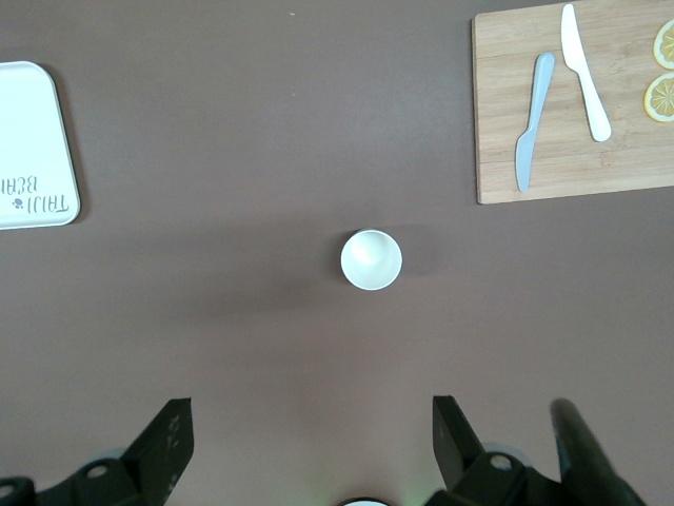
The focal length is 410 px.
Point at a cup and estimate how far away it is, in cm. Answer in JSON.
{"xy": [371, 255], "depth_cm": 55.5}
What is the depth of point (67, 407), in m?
0.661
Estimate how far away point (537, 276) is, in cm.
59.1
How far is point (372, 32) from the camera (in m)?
0.528
